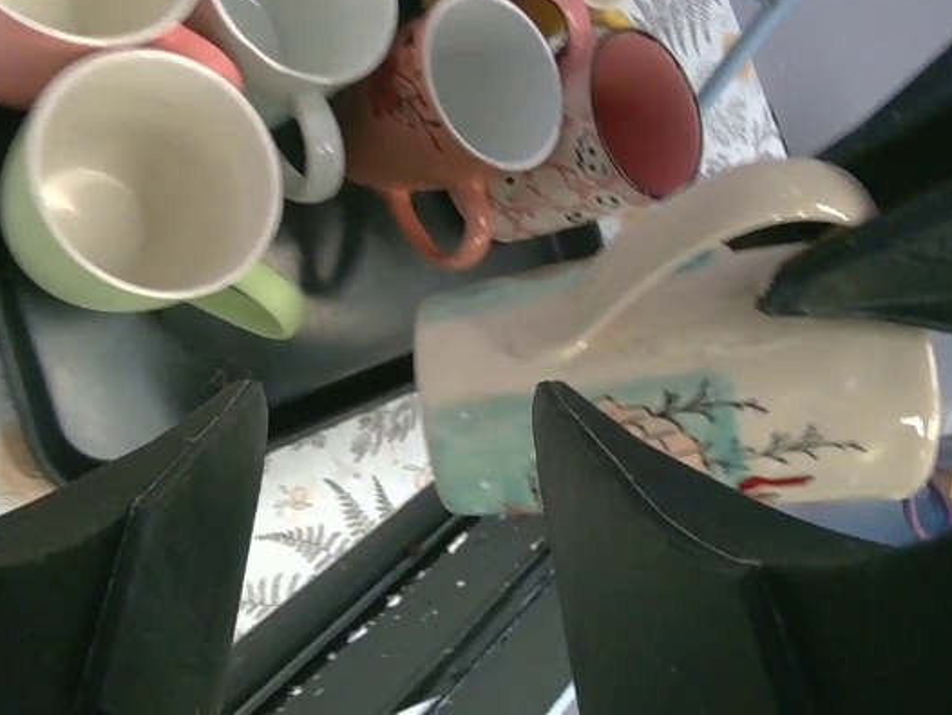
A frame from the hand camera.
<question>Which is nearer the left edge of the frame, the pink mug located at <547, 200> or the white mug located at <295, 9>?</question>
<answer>the white mug</answer>
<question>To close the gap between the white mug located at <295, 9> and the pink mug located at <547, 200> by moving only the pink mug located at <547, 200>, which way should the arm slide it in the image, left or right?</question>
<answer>left</answer>
